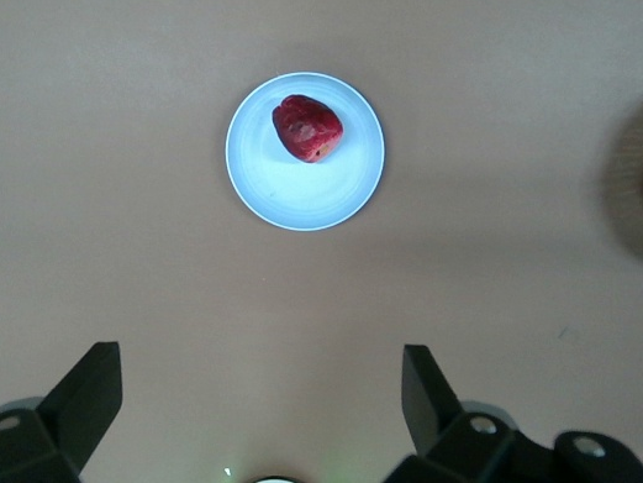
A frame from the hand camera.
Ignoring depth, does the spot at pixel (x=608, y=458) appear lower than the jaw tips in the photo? yes
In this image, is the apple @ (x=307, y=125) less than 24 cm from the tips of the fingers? no
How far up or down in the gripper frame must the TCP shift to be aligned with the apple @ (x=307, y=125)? 10.4 cm up
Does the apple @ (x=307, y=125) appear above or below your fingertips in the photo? above
